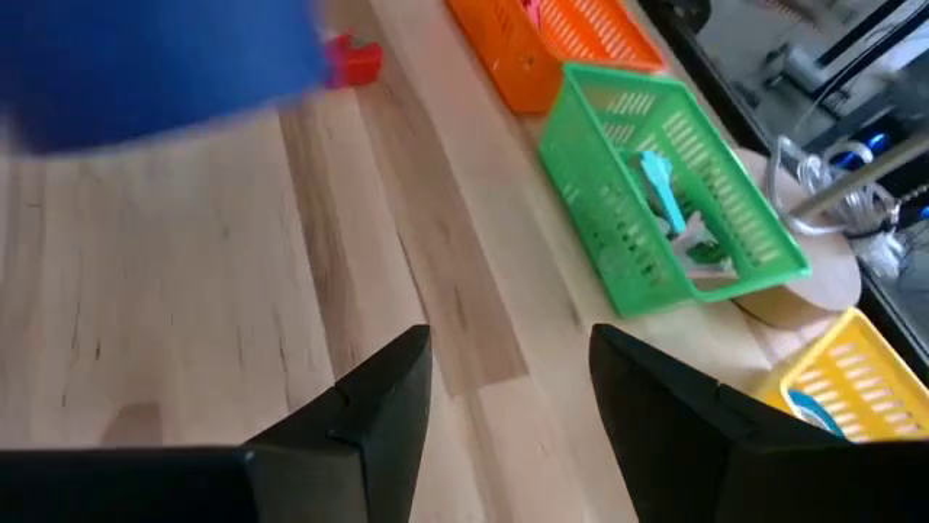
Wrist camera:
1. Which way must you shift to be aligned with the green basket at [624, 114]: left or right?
Right
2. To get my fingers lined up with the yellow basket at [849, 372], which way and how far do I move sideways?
20.5 cm right
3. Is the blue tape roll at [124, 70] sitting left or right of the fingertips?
Left
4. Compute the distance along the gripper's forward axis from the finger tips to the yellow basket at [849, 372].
Approx. 13.3 cm
